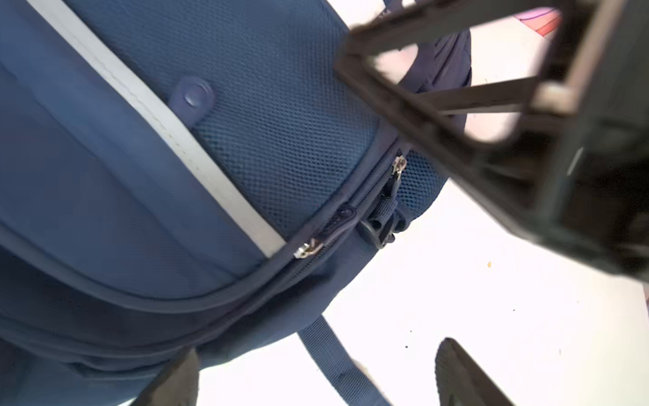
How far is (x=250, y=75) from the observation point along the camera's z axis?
12.9 cm

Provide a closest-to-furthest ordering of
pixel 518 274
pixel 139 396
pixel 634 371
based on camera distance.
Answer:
pixel 139 396 < pixel 518 274 < pixel 634 371

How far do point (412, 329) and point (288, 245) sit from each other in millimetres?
189

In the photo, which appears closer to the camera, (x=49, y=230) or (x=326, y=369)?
(x=49, y=230)

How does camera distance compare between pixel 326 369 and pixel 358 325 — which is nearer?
pixel 326 369

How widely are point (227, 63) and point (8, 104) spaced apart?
0.074 meters

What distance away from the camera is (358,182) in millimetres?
145

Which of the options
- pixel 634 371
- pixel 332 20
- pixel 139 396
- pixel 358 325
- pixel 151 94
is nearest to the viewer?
pixel 139 396

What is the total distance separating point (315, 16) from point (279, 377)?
8.34 inches

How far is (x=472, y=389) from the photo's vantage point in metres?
0.076

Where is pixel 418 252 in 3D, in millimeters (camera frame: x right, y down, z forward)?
(86, 43, 290)

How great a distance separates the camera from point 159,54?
0.112 m

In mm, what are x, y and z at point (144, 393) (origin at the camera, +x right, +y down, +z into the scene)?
(-44, 44, 72)

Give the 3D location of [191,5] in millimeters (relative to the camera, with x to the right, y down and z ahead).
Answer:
(-56, -78, 121)

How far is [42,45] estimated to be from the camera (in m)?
0.091

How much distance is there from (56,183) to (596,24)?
152 millimetres

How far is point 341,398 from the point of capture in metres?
0.227

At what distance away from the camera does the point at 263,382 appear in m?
0.205

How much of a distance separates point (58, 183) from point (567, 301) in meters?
0.480

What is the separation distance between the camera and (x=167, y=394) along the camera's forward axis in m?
0.074

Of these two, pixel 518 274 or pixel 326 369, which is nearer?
pixel 326 369

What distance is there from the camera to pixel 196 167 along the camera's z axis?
109 millimetres

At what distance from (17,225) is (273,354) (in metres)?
0.168
